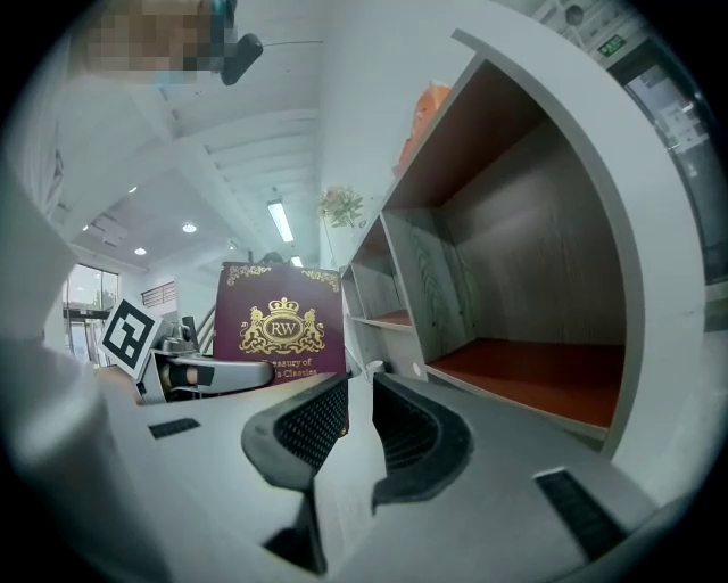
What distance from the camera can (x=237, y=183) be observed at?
67.98 inches

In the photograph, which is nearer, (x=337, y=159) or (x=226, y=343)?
(x=226, y=343)

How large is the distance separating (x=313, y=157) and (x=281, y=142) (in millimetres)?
435

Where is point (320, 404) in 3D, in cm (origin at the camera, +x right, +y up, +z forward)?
(-2.2, -5.9, 7.6)

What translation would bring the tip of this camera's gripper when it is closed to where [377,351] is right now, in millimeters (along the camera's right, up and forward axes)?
(81, -275, 760)

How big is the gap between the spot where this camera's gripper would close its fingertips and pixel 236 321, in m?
0.160

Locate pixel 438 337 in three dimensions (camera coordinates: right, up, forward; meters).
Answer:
(0.128, -0.083, 0.272)

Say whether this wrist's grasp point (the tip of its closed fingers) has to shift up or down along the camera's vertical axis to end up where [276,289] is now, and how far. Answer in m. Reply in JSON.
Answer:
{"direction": "up", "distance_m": 0.052}

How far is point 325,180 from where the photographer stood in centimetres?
129.1

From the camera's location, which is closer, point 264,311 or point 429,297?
point 264,311

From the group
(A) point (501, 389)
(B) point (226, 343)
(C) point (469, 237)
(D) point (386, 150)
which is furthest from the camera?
(D) point (386, 150)

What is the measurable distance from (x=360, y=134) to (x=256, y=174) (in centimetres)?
199.0

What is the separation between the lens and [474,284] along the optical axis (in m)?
0.281

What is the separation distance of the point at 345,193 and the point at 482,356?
652mm

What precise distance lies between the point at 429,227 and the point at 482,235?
0.313 feet

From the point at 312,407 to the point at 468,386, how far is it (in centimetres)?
19.3

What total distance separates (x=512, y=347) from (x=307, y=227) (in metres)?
3.583

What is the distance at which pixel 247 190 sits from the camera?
191.7 cm

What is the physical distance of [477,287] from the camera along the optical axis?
27.8 centimetres

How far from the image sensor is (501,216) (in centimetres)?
20.3

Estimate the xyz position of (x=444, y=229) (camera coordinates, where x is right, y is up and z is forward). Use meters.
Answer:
(0.157, 0.114, 0.305)

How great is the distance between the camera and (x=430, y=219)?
0.985 feet

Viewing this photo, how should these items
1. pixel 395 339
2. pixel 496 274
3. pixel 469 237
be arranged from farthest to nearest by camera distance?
pixel 395 339, pixel 469 237, pixel 496 274

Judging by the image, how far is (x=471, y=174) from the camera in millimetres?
211

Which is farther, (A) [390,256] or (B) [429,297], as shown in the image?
(A) [390,256]

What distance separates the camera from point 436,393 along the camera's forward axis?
7.4cm

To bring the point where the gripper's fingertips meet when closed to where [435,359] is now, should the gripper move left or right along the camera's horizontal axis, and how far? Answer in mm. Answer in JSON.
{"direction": "right", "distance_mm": 129}
